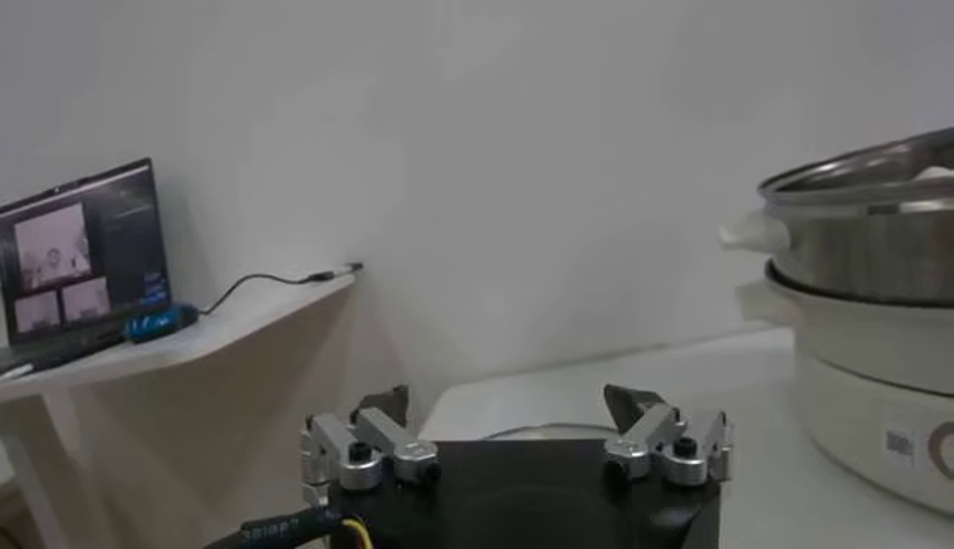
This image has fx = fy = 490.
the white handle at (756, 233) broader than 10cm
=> no
